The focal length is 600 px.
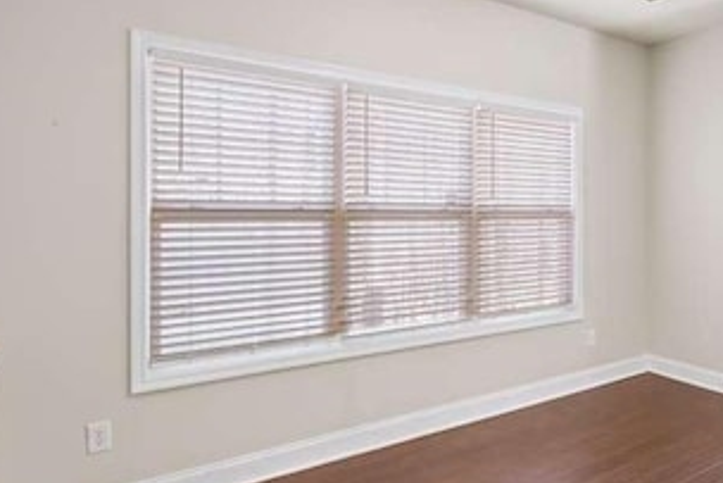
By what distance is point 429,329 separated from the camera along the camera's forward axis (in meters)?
3.77

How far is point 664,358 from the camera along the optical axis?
181 inches

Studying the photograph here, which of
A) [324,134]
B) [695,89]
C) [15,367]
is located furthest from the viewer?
[695,89]

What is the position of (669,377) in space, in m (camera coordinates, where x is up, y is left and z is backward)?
(-1.11, -2.52, -4.52)

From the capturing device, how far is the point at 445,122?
3.79 m

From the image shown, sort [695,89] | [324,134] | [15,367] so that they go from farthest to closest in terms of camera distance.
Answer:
[695,89], [324,134], [15,367]

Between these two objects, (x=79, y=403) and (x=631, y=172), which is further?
(x=631, y=172)

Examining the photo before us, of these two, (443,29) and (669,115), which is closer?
(443,29)

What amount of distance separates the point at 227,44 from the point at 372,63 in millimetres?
791

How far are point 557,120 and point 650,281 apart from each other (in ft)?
5.44

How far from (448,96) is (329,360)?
5.72 feet

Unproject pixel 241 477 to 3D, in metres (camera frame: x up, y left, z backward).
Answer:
(-1.15, 0.53, -3.26)

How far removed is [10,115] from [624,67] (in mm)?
4014

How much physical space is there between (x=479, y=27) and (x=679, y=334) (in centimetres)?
287

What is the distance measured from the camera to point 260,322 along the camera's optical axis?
330cm

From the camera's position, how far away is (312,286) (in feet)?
11.2

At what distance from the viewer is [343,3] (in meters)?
3.41

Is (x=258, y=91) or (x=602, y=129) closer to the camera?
(x=258, y=91)

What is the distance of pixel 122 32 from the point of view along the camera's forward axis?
9.70ft

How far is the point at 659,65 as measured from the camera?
15.0 ft

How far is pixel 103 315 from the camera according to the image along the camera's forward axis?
2.98m

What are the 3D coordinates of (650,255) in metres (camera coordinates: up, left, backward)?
(-0.12, -2.46, -4.71)

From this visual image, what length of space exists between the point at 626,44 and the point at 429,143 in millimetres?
2165
